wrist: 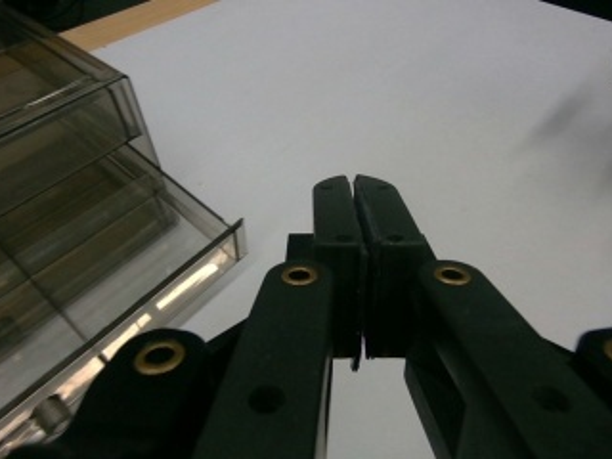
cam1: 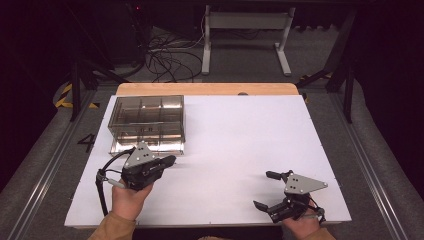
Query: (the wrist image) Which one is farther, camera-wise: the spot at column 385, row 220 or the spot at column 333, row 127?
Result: spot at column 333, row 127
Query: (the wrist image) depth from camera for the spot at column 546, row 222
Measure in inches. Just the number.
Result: 10.6
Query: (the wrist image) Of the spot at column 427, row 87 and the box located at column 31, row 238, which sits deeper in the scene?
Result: spot at column 427, row 87
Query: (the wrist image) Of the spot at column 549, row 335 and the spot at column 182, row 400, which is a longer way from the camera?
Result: spot at column 549, row 335
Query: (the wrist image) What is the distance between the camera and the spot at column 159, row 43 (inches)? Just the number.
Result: 16.4
